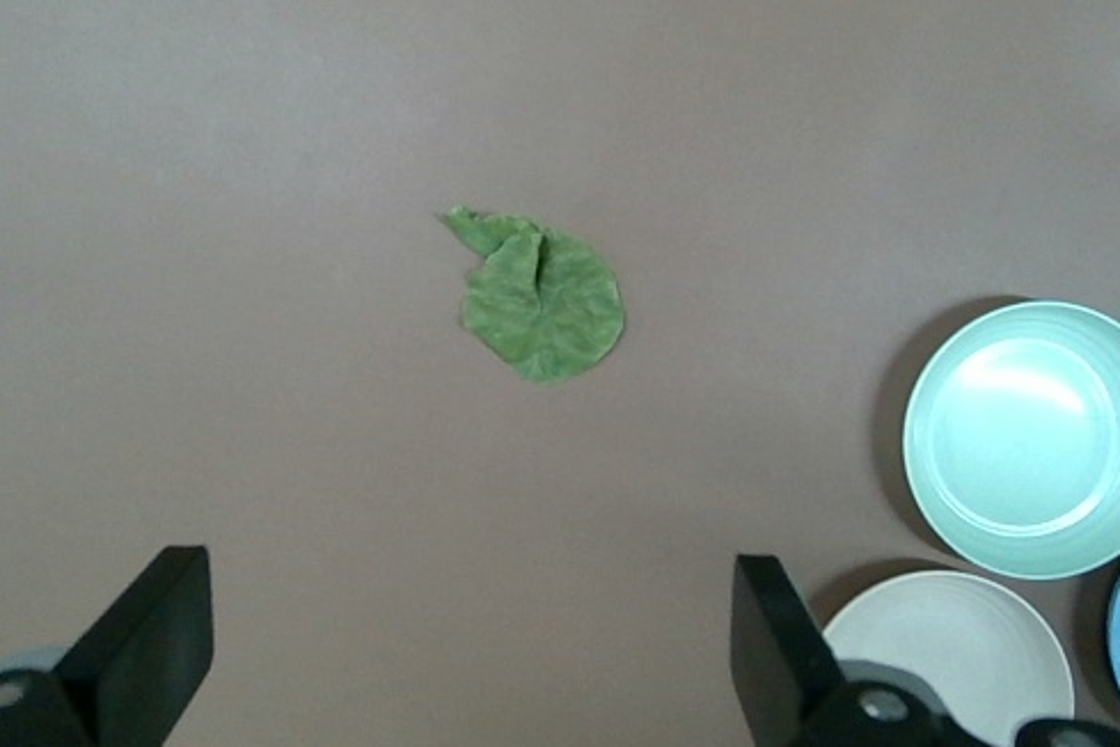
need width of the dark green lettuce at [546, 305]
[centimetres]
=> 11.2 centimetres
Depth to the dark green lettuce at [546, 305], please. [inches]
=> 25.2 inches
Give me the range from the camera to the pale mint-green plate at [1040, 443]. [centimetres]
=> 63.9 centimetres
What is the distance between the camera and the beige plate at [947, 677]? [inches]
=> 25.1 inches
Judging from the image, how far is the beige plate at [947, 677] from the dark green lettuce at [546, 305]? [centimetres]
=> 39.6 centimetres
